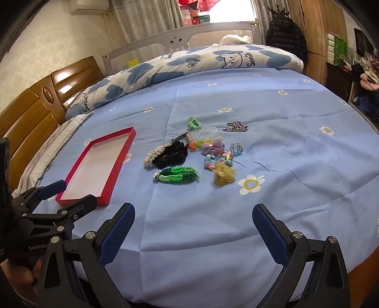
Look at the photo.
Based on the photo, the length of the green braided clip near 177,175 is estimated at 88 mm.
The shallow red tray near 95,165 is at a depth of 384 mm.
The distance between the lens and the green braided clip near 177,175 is 269 mm.
